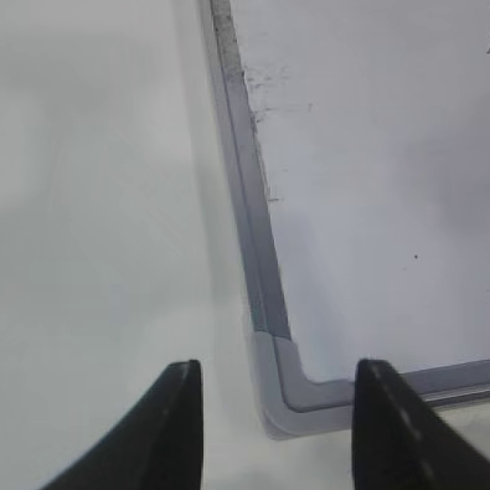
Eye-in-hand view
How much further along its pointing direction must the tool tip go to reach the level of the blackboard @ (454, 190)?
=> 20.1 cm along the approach axis.
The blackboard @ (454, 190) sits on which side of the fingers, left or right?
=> Looks like right.
